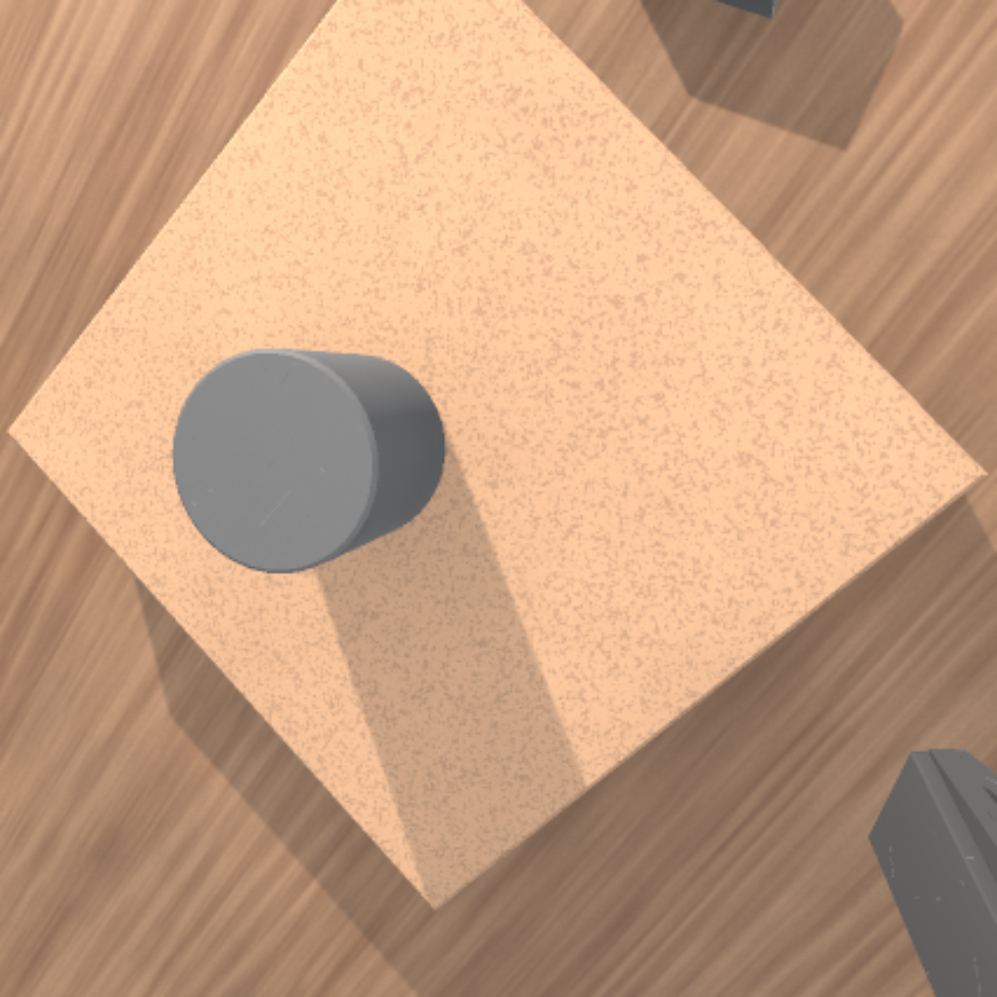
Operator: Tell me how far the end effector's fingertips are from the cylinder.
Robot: ~0.053 m
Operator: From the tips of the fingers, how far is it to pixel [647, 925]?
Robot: ~0.124 m
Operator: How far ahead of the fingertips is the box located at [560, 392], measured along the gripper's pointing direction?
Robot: ~0.077 m
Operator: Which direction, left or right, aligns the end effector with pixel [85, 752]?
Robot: Left
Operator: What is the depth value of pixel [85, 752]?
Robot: ~0.247 m
